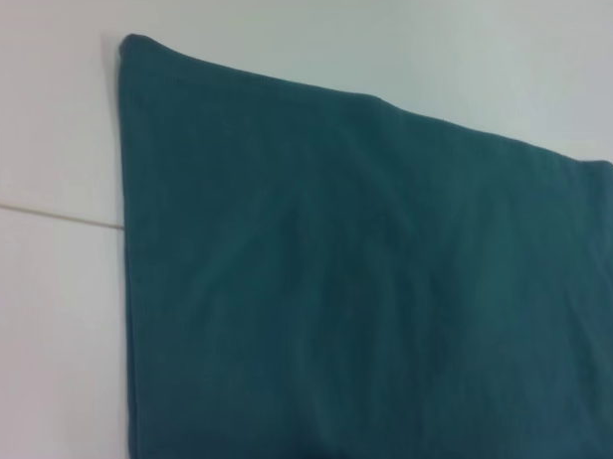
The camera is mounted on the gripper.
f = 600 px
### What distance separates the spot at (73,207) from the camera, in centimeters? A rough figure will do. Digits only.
29

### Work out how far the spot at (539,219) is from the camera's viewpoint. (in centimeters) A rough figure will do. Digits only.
45

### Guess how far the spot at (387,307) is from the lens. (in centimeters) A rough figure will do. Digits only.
34

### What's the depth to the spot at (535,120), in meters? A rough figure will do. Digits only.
0.54

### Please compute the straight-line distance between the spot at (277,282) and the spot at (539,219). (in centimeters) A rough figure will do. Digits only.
24

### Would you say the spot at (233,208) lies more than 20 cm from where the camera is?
yes

